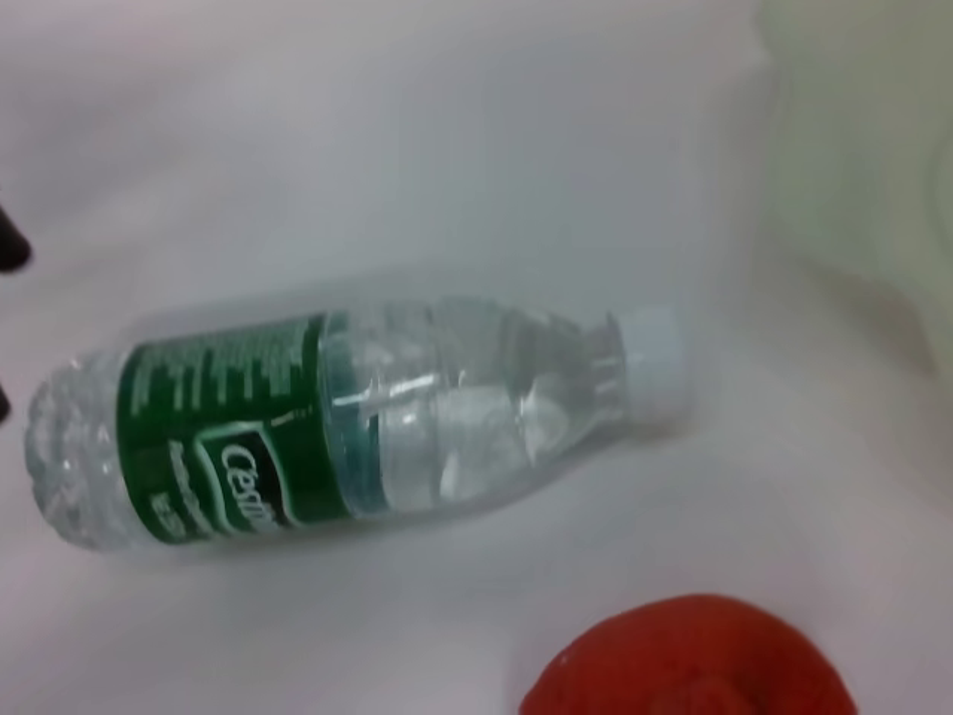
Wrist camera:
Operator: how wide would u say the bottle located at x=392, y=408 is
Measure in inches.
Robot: approximately 2.2 inches
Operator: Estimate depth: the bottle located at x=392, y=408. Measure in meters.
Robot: approximately 0.231 meters
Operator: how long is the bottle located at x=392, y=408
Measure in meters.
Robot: approximately 0.175 meters
